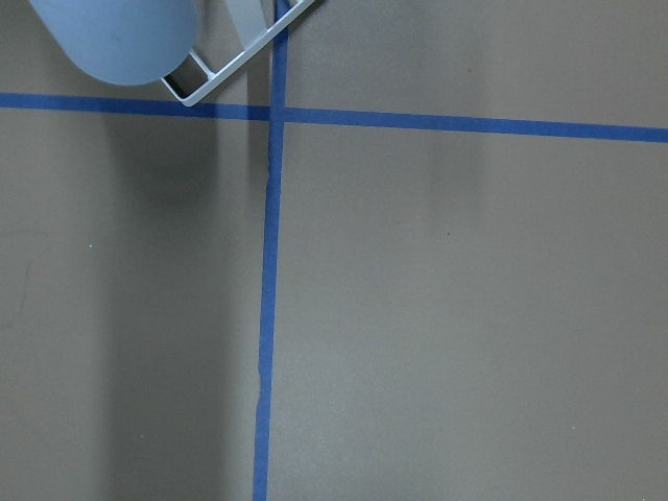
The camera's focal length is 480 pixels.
Input: What's the distance between the surface at (455, 39) and the surface at (492, 80)? Use centimeters. Answer in JSON.
Output: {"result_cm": 3.9}
Input: What's the camera depth reading for the surface at (112, 124)? Use centimeters. Answer in JSON.
Output: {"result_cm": 33.3}
Input: What's the depth of the surface at (508, 357) in this frame? Use centimeters. Answer in JSON.
Output: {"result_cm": 35.3}
Input: What's the distance to the surface at (63, 170) from the camera position? Use centimeters. Answer in JSON.
Output: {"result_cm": 33.3}
Input: I'm wondering how far the surface at (63, 170) is from the surface at (508, 357). Use centimeters. Answer in JSON.
Output: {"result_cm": 34.4}
Input: How far is the surface at (176, 446) from the surface at (529, 235)? Use centimeters. Answer in JSON.
Output: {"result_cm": 29.7}
Input: please estimate depth for the surface at (529, 235)
Use centimeters. Answer in JSON.
Output: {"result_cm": 34.8}
